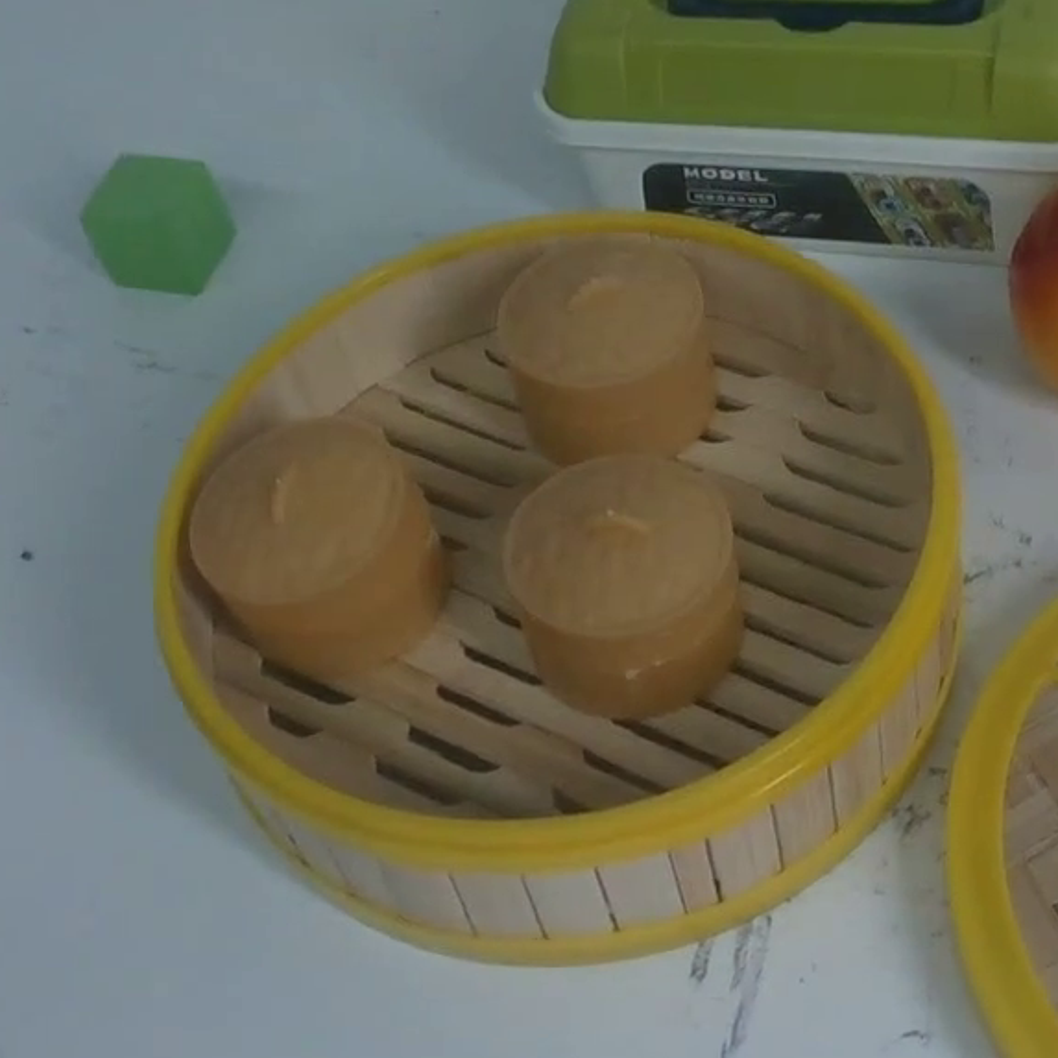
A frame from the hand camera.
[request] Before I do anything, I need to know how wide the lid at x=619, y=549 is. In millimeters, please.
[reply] ~60mm
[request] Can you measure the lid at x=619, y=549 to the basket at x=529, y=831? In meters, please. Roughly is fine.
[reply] ~0.08m
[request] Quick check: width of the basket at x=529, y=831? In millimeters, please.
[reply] ~215mm
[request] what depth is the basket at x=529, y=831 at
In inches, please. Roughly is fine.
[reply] ~16in
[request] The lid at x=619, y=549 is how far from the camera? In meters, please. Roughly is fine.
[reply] ~0.44m
